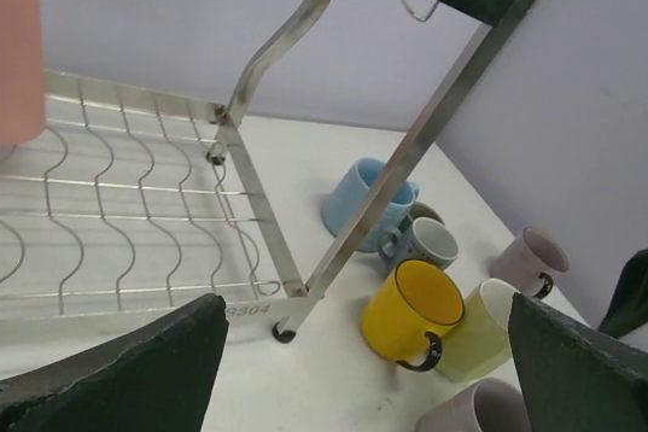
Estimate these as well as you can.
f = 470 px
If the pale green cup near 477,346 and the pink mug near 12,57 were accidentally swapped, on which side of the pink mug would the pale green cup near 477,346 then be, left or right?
left
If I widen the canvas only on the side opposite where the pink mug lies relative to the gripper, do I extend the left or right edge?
right
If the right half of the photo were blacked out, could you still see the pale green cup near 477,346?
no
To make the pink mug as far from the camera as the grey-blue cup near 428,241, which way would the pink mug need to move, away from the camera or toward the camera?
away from the camera
